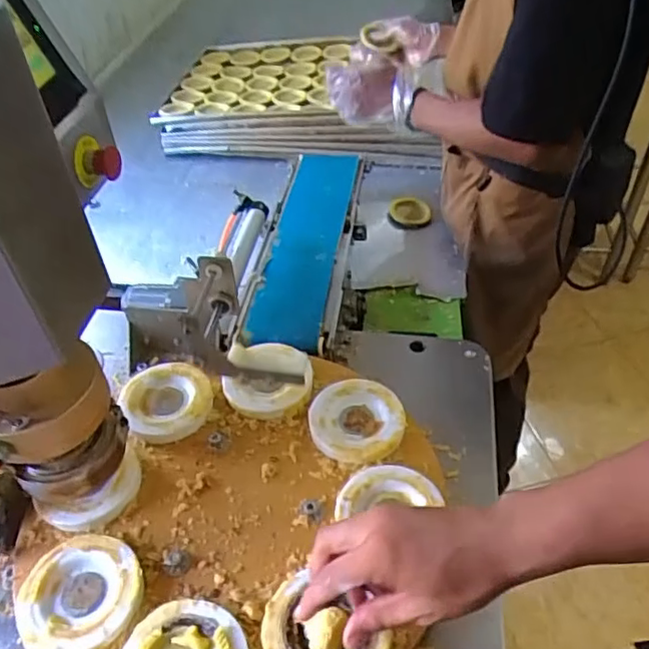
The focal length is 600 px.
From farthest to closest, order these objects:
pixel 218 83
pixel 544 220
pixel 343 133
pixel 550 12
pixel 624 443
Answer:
pixel 624 443
pixel 218 83
pixel 343 133
pixel 544 220
pixel 550 12

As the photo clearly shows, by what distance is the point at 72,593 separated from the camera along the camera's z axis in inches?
20.09

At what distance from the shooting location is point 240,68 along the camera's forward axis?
1.36 meters

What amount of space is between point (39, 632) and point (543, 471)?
1.35m

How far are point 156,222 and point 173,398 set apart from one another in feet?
1.63

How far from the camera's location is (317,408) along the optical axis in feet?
2.08

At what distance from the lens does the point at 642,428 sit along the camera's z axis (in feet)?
5.44

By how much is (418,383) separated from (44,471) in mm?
428

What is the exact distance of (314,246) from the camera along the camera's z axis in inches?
33.62

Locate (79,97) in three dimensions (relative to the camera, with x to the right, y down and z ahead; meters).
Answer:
(-0.269, -0.249, 0.657)

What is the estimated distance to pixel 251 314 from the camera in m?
0.76

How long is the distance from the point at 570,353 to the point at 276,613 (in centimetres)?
148.4

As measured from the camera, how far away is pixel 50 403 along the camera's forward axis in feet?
1.58

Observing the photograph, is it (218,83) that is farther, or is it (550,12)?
(218,83)

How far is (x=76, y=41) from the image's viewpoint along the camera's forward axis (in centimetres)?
135.1

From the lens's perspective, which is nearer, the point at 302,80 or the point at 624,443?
the point at 302,80

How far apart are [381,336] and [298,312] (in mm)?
125

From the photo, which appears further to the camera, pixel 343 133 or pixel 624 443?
pixel 624 443

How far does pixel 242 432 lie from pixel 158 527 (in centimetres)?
12.8

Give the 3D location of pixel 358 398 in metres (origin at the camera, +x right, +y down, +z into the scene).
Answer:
(0.036, 0.080, 0.649)

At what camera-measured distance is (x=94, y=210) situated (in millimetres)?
1083

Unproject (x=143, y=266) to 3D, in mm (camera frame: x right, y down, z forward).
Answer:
(-289, -92, 959)

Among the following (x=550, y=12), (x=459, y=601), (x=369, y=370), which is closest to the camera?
(x=459, y=601)
